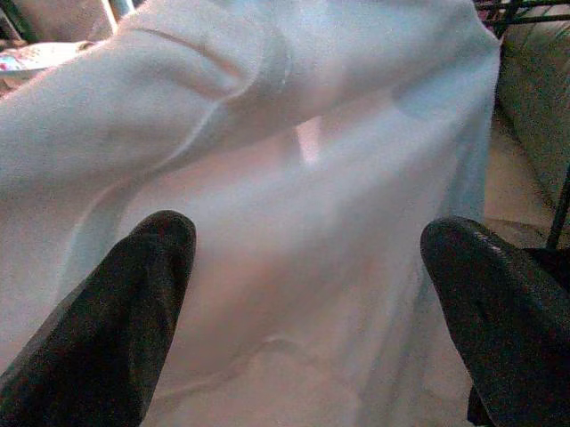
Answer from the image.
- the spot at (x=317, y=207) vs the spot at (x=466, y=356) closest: spot at (x=466, y=356)
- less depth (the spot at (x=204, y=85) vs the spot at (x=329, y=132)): spot at (x=204, y=85)
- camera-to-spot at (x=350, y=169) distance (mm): 154
